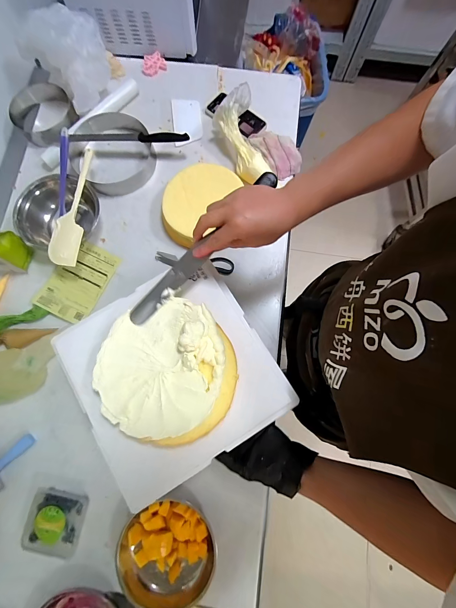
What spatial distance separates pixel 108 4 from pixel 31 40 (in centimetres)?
22.3

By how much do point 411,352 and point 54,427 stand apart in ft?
2.224

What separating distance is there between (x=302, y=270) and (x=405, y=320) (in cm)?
131.0

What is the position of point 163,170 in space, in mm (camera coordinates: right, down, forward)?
(-171, -357, 711)

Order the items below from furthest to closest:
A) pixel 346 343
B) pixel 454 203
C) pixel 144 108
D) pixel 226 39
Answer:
pixel 226 39
pixel 144 108
pixel 346 343
pixel 454 203

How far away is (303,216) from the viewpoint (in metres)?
0.373

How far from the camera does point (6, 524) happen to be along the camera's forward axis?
1.790 ft

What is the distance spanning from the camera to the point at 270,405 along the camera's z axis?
43.8cm

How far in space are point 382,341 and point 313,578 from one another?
164.8cm

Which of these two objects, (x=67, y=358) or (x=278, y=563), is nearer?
(x=67, y=358)

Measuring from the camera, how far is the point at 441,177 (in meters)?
0.261

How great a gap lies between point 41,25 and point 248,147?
545 mm

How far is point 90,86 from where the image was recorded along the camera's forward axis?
26.95 inches

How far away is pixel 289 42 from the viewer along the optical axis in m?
1.251

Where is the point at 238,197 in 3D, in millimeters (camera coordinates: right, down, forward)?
(14, -150, 373)

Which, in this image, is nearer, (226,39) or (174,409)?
(174,409)

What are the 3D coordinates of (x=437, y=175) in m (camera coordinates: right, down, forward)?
(0.207, -0.127, 0.263)

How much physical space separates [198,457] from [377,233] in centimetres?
169.2

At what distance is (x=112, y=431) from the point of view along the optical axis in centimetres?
44.2

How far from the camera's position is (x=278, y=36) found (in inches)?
48.35

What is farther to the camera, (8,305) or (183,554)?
(8,305)

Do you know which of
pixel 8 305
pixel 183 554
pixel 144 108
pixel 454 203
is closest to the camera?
pixel 454 203

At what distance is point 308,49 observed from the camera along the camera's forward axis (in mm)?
1081
